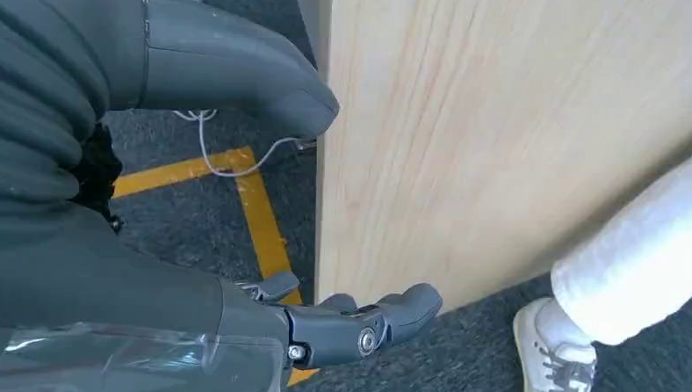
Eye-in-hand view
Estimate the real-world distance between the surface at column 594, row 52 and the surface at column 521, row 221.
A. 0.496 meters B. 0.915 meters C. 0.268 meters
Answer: C
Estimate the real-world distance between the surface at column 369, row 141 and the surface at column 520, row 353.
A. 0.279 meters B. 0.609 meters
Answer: B
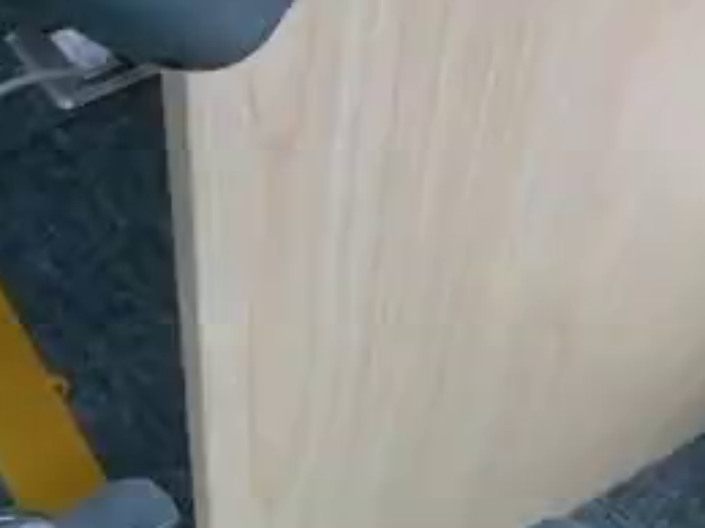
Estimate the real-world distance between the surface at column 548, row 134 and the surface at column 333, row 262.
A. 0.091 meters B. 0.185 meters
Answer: A
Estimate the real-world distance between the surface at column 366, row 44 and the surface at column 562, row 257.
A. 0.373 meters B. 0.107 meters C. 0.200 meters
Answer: C
